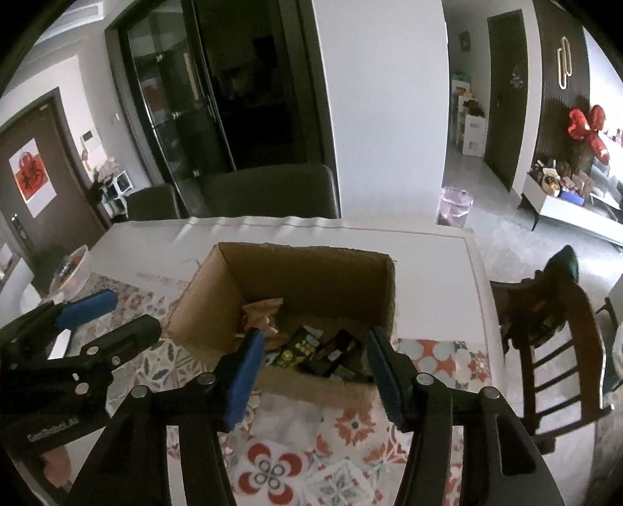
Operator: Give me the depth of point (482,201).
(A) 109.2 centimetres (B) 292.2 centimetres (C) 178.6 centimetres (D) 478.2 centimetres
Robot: C
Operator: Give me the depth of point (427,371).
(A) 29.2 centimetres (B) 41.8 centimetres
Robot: A
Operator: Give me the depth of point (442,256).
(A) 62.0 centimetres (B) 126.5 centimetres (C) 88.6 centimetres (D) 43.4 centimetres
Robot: D
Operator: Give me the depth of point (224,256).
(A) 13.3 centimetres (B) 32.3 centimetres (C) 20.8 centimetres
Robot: B
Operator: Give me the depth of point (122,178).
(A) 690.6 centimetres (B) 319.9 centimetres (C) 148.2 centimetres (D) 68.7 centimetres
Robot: C
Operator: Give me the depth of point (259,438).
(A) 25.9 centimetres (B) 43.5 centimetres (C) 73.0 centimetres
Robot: A
